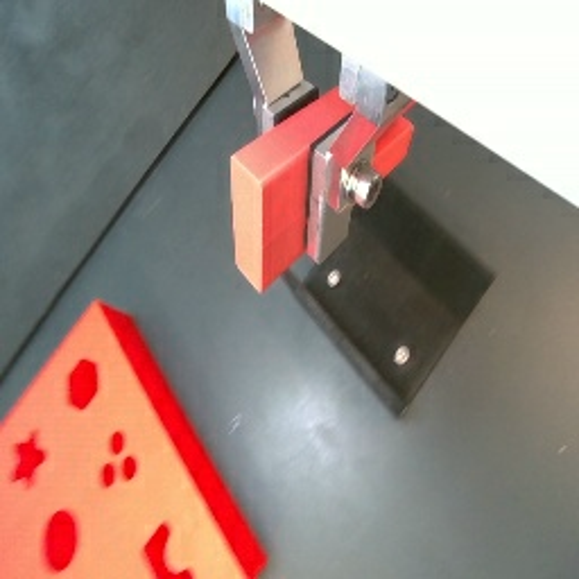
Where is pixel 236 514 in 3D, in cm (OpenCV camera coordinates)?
(-3.9, 14.1, 29.7)

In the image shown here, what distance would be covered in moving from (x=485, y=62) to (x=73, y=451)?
352mm

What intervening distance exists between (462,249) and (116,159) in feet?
1.162

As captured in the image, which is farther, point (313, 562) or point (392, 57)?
point (313, 562)

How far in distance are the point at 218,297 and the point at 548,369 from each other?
283 mm

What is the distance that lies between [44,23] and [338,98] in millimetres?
358

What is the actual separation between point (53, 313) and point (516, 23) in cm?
46.5

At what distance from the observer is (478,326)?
0.285 meters

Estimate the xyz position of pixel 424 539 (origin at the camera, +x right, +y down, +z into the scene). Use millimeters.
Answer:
(107, 140, 265)

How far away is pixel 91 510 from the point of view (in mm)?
288

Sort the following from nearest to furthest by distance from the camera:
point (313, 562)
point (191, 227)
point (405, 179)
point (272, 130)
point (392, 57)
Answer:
point (392, 57) < point (272, 130) < point (313, 562) < point (405, 179) < point (191, 227)

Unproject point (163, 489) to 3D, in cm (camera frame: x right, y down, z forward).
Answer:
(-9.3, 11.6, 27.5)

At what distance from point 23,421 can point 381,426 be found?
323 millimetres

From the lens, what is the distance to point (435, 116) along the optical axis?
33.2cm

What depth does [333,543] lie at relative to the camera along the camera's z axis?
0.280m

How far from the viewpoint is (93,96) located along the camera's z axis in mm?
368

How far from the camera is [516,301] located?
0.922 ft

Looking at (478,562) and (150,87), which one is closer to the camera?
(478,562)

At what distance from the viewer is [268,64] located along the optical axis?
0.122 m

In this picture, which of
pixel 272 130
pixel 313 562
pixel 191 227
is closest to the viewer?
pixel 272 130

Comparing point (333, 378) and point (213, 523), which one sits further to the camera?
point (333, 378)

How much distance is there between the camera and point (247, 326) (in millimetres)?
339

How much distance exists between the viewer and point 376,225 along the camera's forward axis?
0.310 metres
